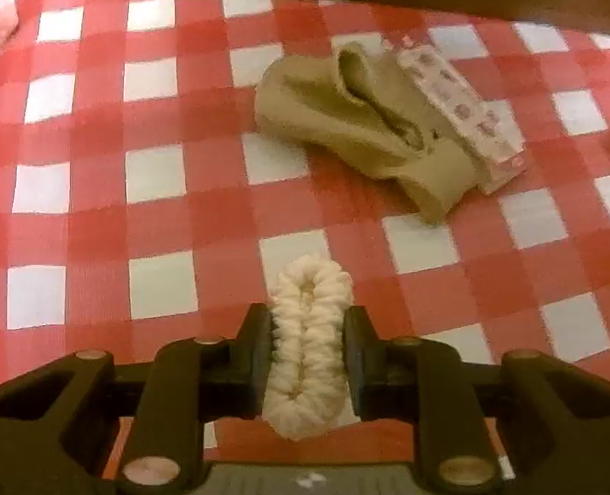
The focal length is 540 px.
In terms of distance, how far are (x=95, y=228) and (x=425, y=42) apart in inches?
7.56

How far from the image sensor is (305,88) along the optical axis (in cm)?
22.9

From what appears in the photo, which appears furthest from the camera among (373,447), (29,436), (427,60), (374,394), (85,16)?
(85,16)

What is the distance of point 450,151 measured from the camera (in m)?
0.226

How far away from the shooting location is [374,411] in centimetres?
9.9

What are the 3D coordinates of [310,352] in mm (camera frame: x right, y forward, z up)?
(1, 140, -28)

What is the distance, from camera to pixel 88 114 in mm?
245

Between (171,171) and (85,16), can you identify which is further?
(85,16)

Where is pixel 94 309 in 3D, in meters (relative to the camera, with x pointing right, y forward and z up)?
(-0.084, 0.205, -0.026)

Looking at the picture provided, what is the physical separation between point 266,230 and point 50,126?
0.124m

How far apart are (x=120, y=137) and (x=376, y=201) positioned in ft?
0.402

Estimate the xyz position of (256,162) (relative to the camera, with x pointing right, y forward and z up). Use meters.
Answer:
(-0.022, 0.237, 0.038)

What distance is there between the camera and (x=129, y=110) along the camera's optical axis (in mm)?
246

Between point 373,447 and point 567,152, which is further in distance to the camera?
point 567,152

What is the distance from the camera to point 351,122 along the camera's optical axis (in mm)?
228

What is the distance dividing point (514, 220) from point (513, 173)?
0.022 m

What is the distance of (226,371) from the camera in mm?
103

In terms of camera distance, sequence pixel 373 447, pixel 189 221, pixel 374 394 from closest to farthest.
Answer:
1. pixel 374 394
2. pixel 373 447
3. pixel 189 221

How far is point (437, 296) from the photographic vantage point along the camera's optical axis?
0.212 meters

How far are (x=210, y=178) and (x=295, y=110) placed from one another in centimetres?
4.8

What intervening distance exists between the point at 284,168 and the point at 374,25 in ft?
0.341

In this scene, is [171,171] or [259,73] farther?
[259,73]

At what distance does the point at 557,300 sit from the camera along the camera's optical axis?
0.689ft
